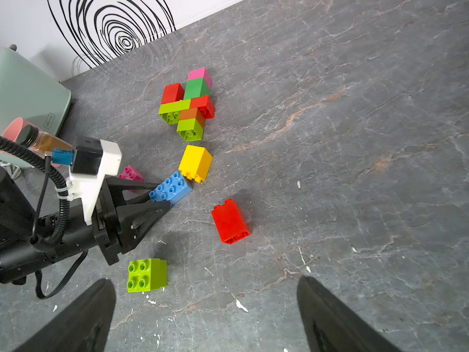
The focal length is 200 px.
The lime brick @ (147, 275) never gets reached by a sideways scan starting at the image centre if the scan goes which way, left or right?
right
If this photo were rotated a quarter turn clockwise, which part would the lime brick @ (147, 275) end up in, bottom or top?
top
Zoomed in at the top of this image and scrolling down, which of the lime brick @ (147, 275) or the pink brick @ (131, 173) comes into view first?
the pink brick
